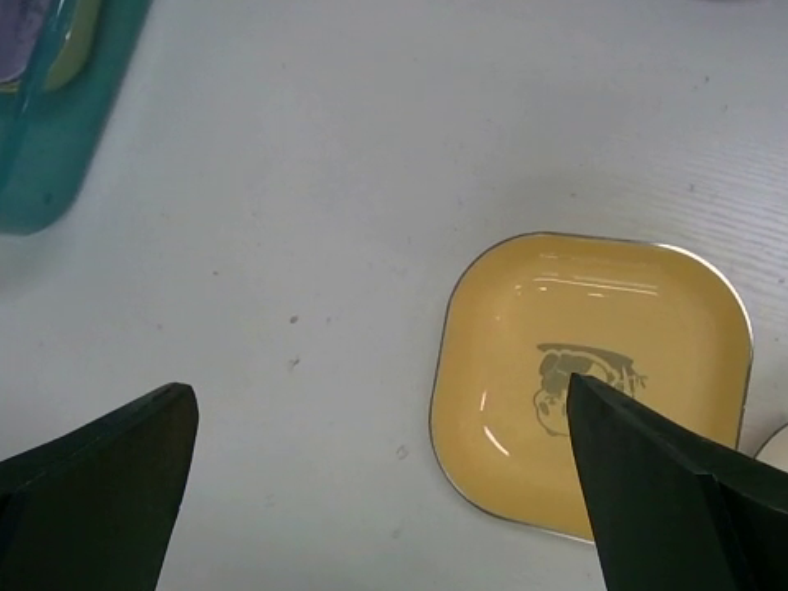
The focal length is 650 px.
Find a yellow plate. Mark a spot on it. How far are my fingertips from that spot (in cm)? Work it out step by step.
Where the fingertips would meet: at (381, 394), depth ~ 14.9 cm
Yellow plate: at (639, 317), depth ~ 32.7 cm
Ahead = object depth - fingertip depth = 32.7 - 14.9 = 17.8 cm
Right of the fingertips ~ 12.4 cm
Down from the fingertips ~ -1.5 cm
Distance = sqrt(ahead**2 + right**2 + down**2) = sqrt(17.8**2 + 12.4**2 + (-1.5)**2) = 21.7 cm
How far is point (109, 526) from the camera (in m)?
0.106
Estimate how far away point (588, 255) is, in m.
0.331
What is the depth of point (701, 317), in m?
0.315
